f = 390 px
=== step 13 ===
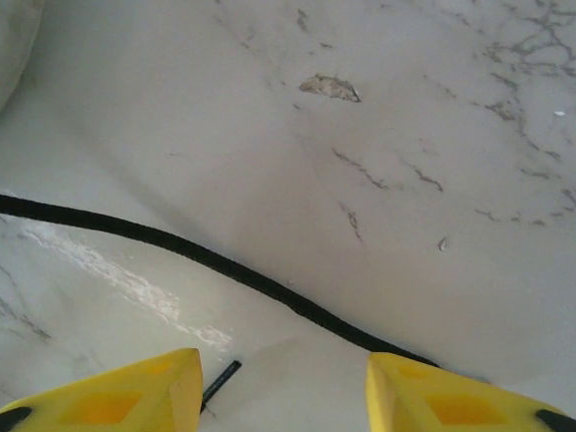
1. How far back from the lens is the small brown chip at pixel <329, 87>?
It's about 0.095 m away.
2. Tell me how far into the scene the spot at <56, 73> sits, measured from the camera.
0.096 m or so.
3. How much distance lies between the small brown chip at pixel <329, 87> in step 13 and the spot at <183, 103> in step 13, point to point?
About 0.036 m, straight-line.
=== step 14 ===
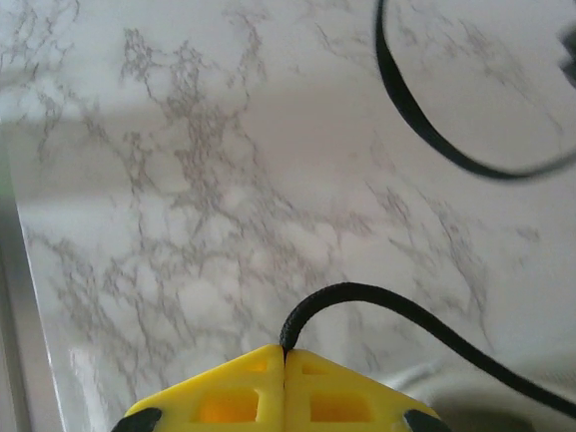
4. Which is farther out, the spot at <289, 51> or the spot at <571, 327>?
The more distant is the spot at <289, 51>.
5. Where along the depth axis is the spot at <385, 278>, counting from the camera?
I'd estimate 0.223 m.
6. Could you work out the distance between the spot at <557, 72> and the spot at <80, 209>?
Approximately 0.361 m.
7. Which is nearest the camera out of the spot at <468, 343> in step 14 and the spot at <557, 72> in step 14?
I'd say the spot at <468, 343> in step 14.
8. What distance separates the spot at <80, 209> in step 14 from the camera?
Depth: 0.244 m.
